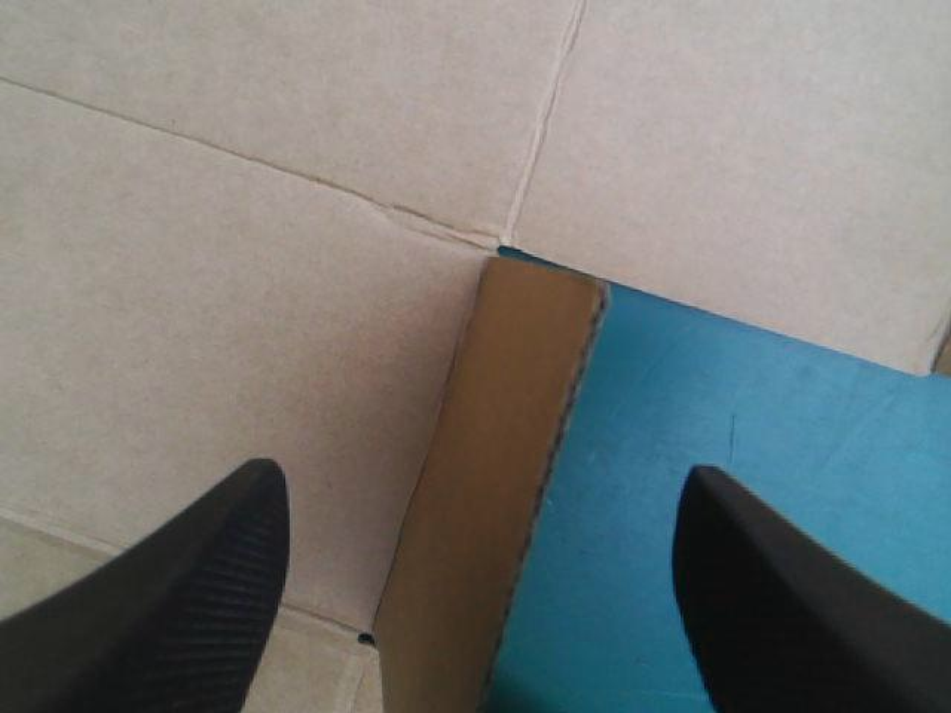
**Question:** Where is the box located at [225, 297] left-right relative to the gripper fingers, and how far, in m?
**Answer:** Around 0.062 metres left.

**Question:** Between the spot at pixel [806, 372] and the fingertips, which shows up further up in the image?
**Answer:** In the image, the spot at pixel [806, 372] appears further up.

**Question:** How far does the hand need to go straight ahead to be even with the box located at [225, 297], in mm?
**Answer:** The box located at [225, 297]: 66 millimetres.

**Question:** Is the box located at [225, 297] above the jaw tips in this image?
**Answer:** Yes.

